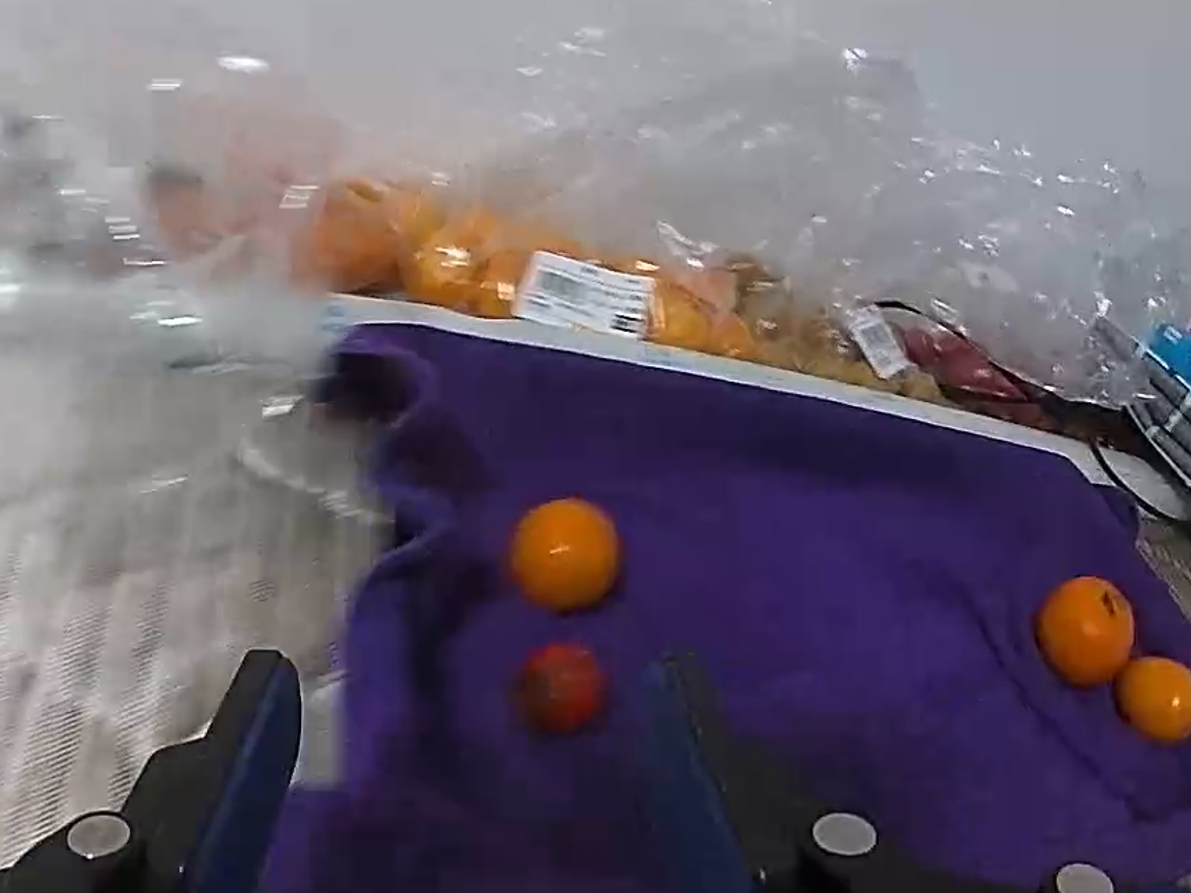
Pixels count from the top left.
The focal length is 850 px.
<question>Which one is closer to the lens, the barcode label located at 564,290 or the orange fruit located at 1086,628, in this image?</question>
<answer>orange fruit</answer>
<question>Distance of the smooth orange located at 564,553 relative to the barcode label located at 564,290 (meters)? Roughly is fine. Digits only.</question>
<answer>0.17</answer>
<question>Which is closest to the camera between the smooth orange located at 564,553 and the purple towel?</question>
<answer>smooth orange</answer>
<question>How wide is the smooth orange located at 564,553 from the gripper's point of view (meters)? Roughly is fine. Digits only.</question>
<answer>0.03</answer>
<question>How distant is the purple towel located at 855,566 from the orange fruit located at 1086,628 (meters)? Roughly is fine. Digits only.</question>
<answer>0.10</answer>
